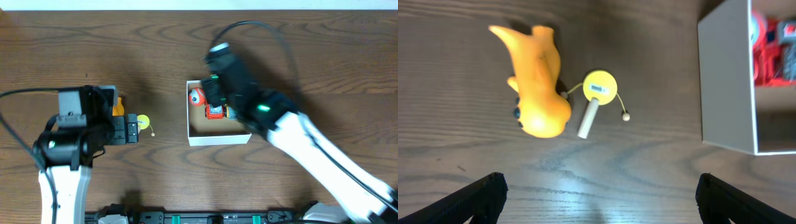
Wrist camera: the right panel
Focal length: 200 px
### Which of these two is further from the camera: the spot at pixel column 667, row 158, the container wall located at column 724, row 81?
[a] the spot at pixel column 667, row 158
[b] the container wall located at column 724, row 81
a

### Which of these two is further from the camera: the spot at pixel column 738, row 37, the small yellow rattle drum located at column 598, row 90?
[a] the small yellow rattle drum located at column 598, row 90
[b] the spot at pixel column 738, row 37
a

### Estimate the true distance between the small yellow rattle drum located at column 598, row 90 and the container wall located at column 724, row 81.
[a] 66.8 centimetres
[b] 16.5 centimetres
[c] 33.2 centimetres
b

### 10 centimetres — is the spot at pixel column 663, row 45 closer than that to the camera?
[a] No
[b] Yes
a

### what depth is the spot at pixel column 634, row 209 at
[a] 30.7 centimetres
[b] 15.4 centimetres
a

